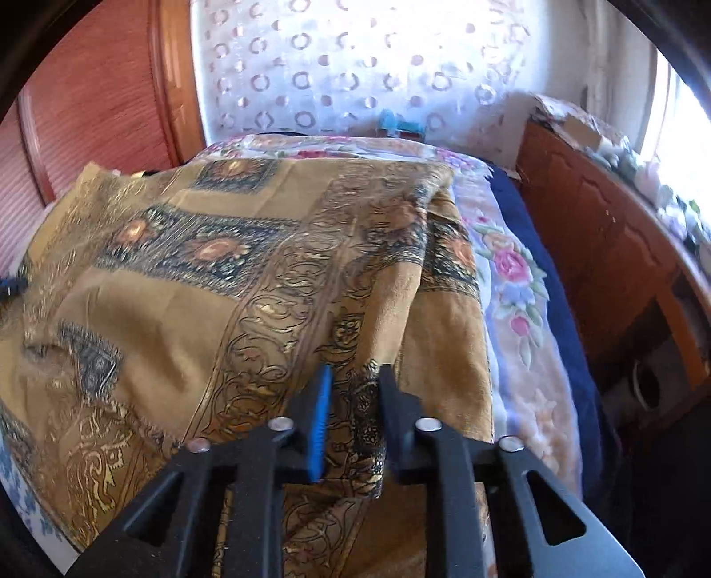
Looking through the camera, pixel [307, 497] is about ten centimetres away.
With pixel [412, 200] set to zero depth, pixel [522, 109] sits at one hundred six centimetres.
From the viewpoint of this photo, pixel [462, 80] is one hundred twenty-four centimetres away.
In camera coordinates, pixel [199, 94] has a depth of one hundred forty-six centimetres.
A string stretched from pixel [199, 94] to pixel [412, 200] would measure two hundred forty-one centimetres.
